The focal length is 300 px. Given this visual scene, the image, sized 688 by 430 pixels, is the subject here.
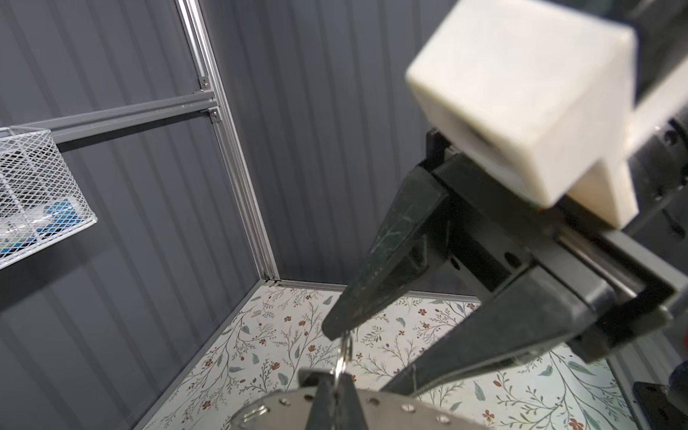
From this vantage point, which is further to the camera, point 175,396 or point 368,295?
point 175,396

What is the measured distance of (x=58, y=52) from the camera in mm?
421

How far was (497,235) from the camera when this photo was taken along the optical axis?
115 millimetres

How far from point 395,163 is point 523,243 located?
53.4cm

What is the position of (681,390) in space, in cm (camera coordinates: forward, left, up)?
(31.6, -34.0, -16.6)

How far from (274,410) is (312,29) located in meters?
0.603

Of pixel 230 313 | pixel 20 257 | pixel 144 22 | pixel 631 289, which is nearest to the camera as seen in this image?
pixel 631 289

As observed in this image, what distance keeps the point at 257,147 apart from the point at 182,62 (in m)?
0.217

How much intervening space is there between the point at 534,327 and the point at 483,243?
3.6cm

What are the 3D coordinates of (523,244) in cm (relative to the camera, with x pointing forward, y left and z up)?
(10.7, -6.2, -0.9)

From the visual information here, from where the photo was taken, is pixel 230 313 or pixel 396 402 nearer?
pixel 396 402

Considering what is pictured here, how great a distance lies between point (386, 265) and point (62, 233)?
382mm

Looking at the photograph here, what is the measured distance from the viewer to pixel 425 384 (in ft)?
0.358

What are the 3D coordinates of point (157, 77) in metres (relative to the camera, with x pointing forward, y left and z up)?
(0.564, 0.352, 0.243)

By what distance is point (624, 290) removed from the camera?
0.319ft

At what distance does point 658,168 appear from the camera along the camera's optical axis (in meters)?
0.119

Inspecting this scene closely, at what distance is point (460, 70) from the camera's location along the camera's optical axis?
6.1 centimetres

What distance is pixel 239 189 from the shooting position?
2.508 ft

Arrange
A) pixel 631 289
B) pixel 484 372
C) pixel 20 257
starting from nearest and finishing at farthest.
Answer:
pixel 631 289 < pixel 484 372 < pixel 20 257

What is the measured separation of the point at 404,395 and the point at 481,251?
73mm

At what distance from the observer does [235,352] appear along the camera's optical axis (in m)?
0.610

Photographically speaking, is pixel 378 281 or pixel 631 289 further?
pixel 378 281

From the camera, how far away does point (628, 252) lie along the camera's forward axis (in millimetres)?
97
